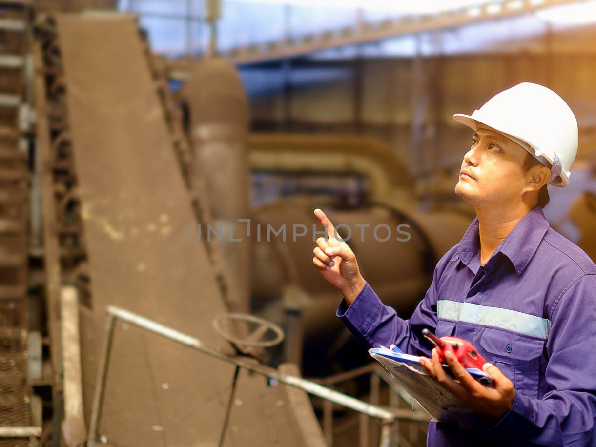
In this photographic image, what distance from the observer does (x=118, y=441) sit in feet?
11.3

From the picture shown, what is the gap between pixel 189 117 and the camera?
21.0ft

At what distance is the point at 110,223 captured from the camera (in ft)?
14.9

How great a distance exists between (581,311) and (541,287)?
4.3 inches

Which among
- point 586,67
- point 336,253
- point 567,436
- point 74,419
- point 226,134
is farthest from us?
point 586,67

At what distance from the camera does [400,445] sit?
6762 millimetres

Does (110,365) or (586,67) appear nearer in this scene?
(110,365)

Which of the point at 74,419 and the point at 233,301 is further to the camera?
the point at 233,301

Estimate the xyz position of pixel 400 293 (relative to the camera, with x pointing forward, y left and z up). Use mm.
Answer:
(8784, -1280, -869)

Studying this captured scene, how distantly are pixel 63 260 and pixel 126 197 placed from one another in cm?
57

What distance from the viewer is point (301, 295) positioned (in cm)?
707

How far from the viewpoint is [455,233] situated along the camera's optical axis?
34.1 ft

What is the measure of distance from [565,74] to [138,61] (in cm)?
1270

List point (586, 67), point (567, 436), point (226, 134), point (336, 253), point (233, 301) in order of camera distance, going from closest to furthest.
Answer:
1. point (567, 436)
2. point (336, 253)
3. point (233, 301)
4. point (226, 134)
5. point (586, 67)

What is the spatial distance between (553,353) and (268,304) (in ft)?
19.0

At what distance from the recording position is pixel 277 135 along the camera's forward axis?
45.6ft

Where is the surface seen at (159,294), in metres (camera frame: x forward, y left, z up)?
(4.26, 0.84, -0.43)

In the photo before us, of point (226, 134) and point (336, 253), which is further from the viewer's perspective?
point (226, 134)

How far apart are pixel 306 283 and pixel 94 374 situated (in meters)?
3.67

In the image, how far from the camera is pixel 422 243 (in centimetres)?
947

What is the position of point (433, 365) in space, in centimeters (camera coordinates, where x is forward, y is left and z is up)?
(132, -25, -27)

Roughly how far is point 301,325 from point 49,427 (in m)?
3.45

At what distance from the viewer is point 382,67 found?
16.7m
